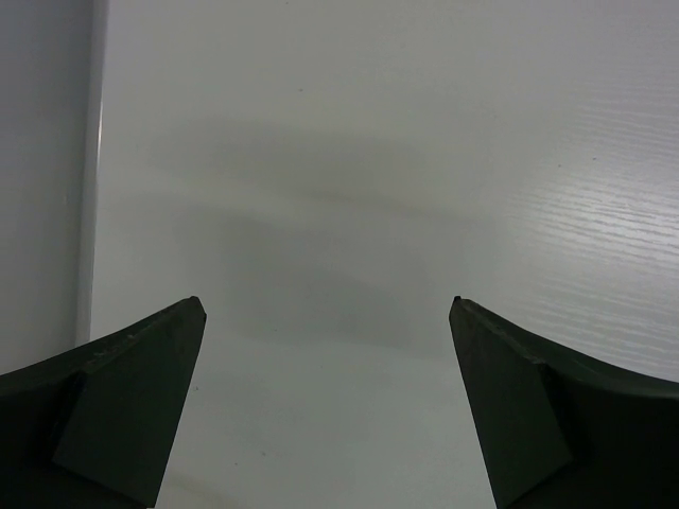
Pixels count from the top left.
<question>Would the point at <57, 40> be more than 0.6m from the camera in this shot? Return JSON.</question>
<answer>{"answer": false}</answer>
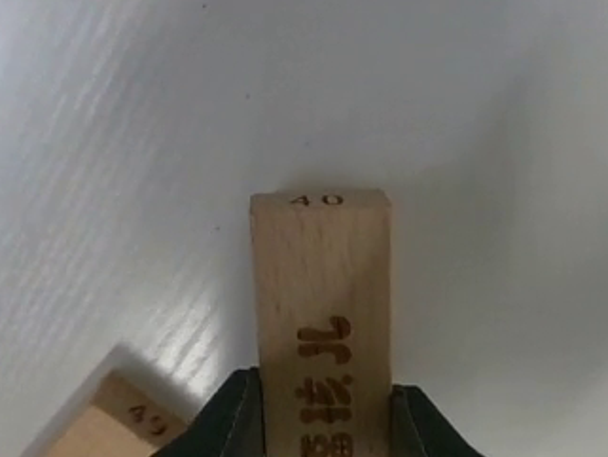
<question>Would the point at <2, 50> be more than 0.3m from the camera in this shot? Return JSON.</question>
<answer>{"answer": false}</answer>
